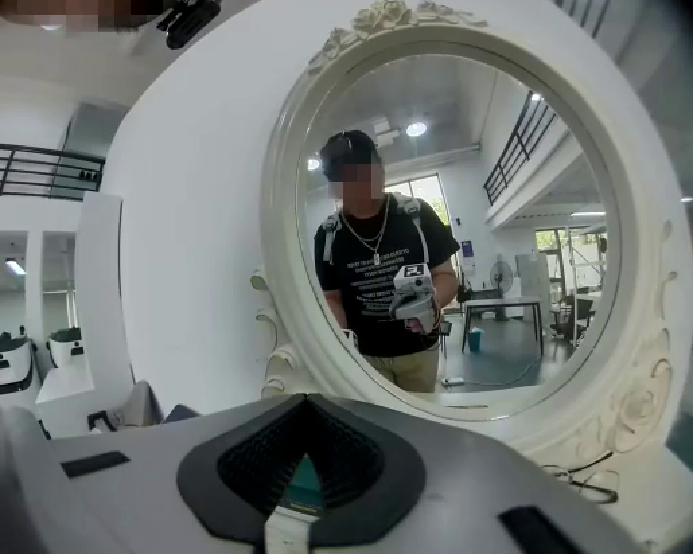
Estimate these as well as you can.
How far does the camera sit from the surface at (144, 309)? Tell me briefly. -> The distance from the camera to the surface at (144, 309) is 556 mm.
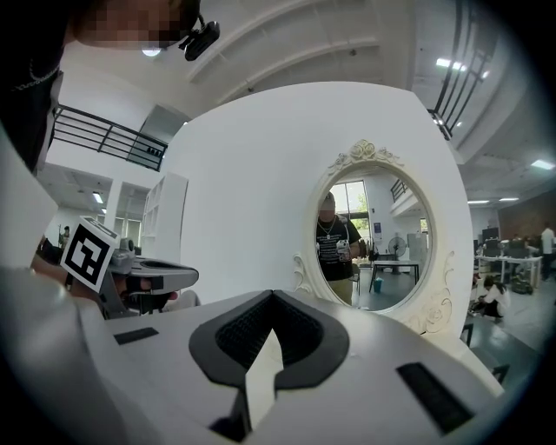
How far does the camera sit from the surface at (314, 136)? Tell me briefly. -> The distance from the camera to the surface at (314, 136) is 575 mm.
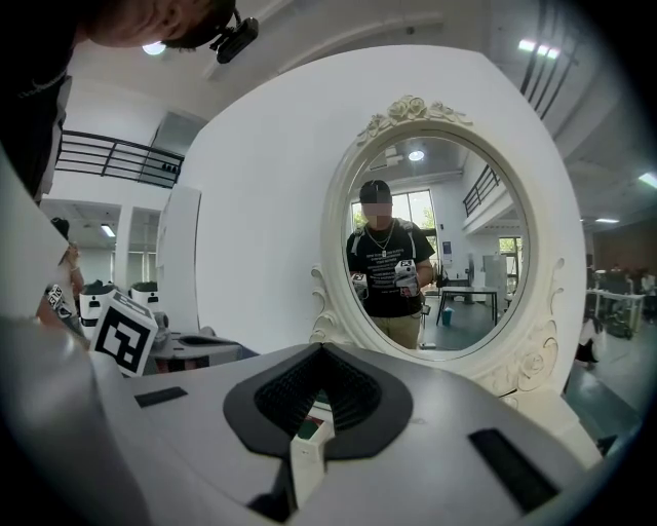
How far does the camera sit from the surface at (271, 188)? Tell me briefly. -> The distance from the camera to the surface at (271, 188) is 554 mm.
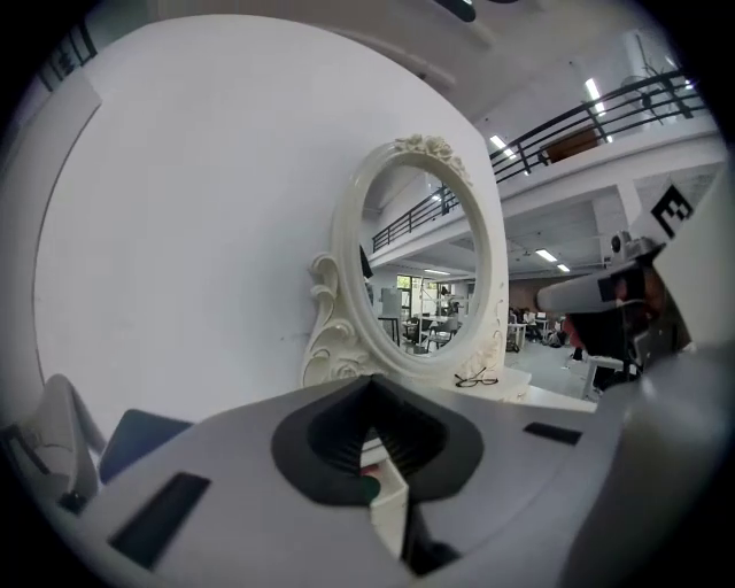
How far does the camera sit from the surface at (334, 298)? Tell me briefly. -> The distance from the camera to the surface at (334, 298) is 329 mm.
